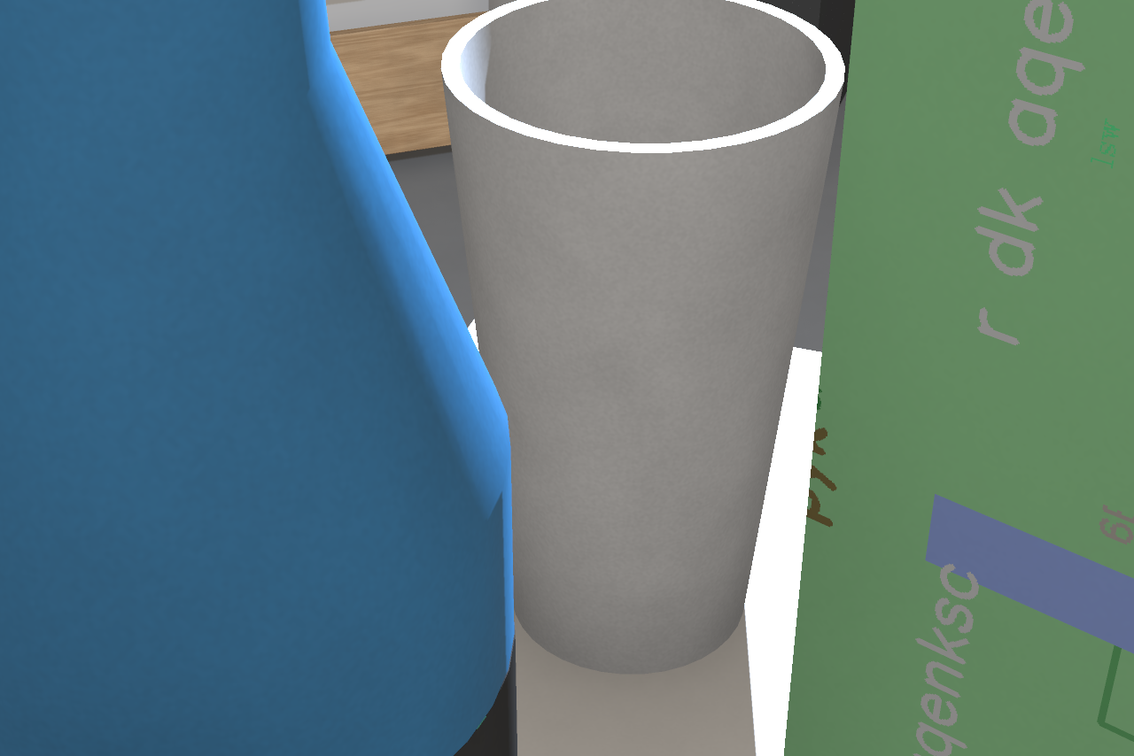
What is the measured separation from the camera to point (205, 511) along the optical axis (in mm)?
143

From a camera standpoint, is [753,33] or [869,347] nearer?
[869,347]

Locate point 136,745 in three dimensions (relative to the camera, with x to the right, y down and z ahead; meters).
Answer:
(-0.035, 0.030, 0.150)

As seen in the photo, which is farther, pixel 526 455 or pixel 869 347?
pixel 526 455

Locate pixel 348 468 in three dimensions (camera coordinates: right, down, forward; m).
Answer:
(-0.018, 0.007, 0.148)

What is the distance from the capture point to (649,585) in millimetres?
330

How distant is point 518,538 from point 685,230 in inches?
3.20

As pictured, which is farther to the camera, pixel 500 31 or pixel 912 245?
pixel 500 31

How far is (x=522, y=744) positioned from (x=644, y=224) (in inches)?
4.09

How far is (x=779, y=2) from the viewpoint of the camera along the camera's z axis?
1.741 m

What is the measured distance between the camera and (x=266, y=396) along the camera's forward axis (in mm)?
143

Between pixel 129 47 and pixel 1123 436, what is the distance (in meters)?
0.082

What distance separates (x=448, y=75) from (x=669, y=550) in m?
0.092

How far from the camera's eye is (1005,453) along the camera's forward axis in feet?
0.502

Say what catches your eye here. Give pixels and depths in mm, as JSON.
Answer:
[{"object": "cup", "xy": [638, 297], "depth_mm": 289}]

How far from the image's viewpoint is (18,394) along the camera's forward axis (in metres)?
0.141

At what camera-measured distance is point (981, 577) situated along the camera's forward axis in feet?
0.527

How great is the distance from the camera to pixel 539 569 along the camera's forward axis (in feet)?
1.105
